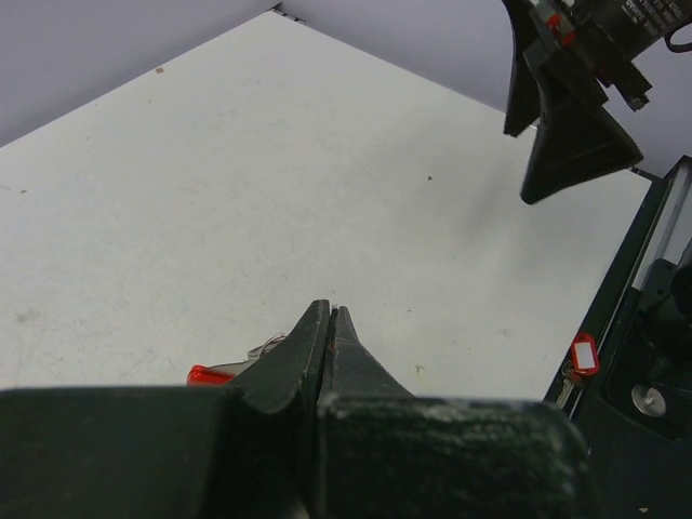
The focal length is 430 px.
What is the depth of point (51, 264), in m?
0.451
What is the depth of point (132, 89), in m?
0.630
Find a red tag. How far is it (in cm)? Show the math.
Location: (585, 354)
Edges: (581, 333), (587, 376)
Apparent size = sqrt((587 - 581)**2 + (376 - 333)**2) = 43 px
Physical size ~ 4.4 cm
Distance from the camera = focal length * physical size / apparent size = 430 * 4.4 / 43 = 44.0 cm
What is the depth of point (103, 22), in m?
0.575
